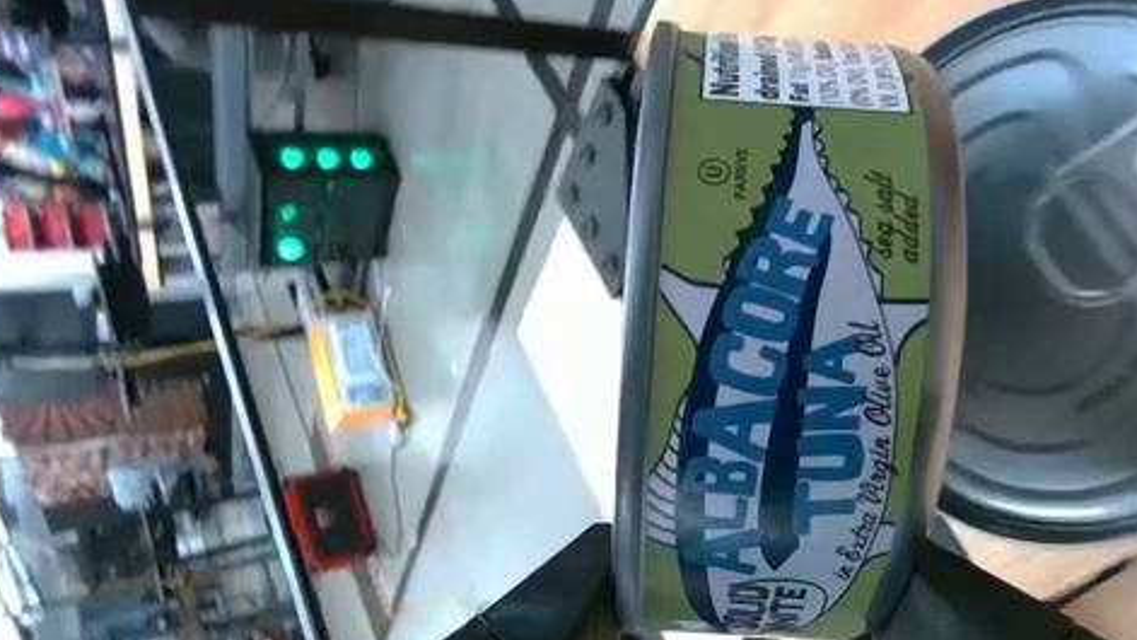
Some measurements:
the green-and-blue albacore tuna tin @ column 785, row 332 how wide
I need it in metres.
I'd estimate 0.033 m.

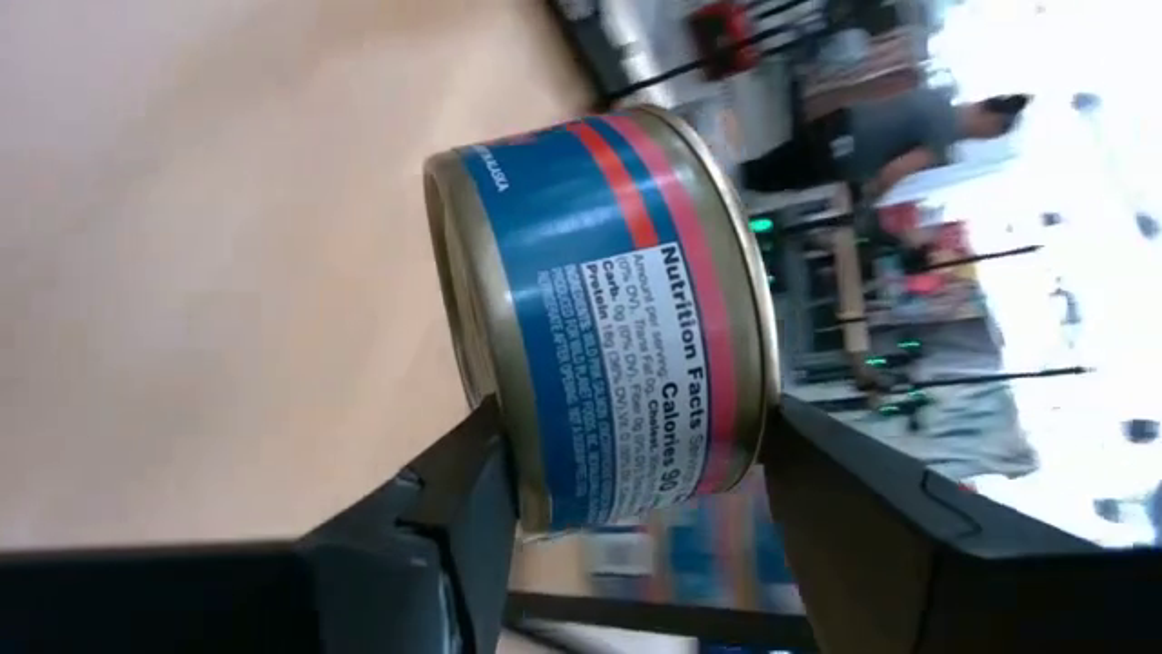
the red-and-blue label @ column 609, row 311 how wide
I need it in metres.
I'd estimate 0.031 m.

